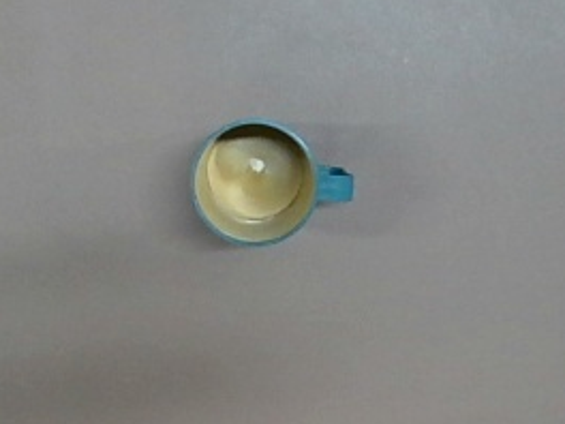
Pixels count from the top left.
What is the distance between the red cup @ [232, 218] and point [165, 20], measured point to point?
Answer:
Not in frame
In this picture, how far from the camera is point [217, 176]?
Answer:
62.0cm
